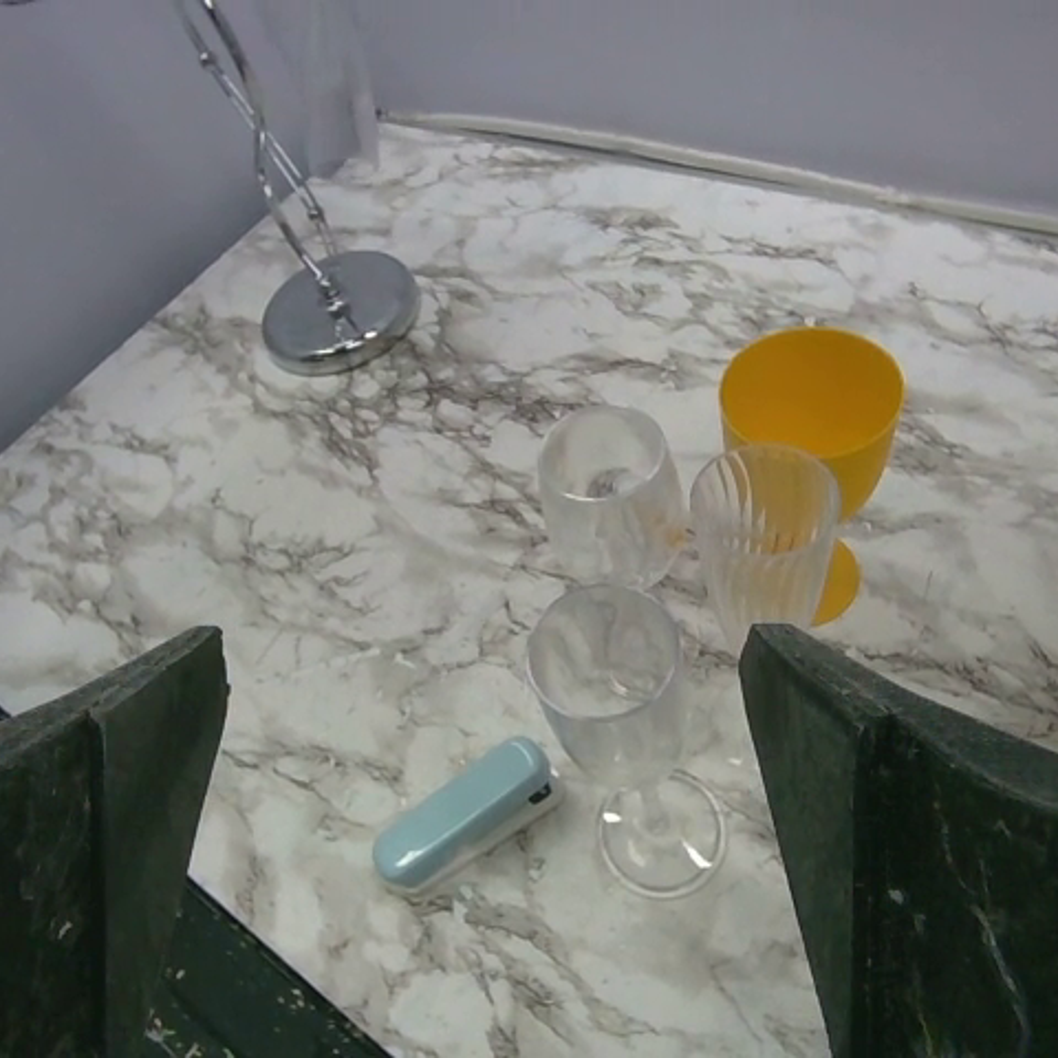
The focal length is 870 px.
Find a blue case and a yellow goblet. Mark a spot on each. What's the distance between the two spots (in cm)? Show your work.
Blue case: at (503, 792), depth ≈ 44.3 cm
Yellow goblet: at (816, 391), depth ≈ 43.3 cm
Offset in the image plane ≈ 25.7 cm
Depth offset = 44.3 − 43.3 = 1.0 cm
Straight-line distance = √(offset in the image plane² + depth offset²) = √(25.7² + 1.0²) = 25.7 cm
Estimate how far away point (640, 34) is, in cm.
77.1
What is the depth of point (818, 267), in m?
0.690
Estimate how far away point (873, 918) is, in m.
0.097
